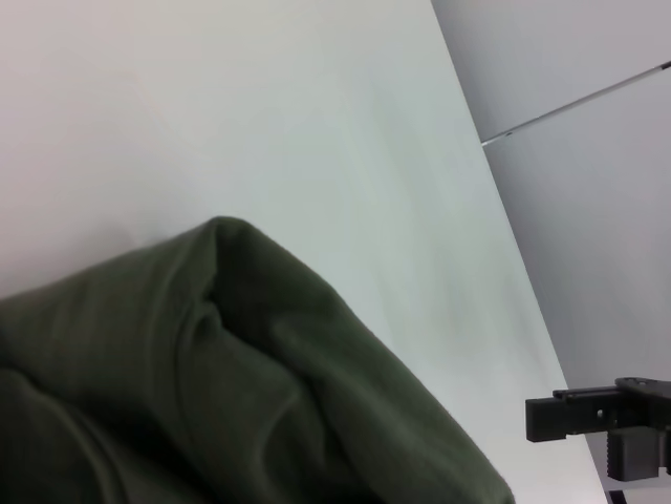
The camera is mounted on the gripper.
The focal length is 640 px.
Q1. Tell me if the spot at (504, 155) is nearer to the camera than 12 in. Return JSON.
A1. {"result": false}

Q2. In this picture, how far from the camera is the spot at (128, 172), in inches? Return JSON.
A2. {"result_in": 11.0}

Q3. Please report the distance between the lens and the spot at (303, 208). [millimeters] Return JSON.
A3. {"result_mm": 367}

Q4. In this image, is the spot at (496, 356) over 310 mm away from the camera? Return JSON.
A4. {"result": true}

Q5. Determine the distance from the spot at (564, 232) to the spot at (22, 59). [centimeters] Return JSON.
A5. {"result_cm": 50.1}

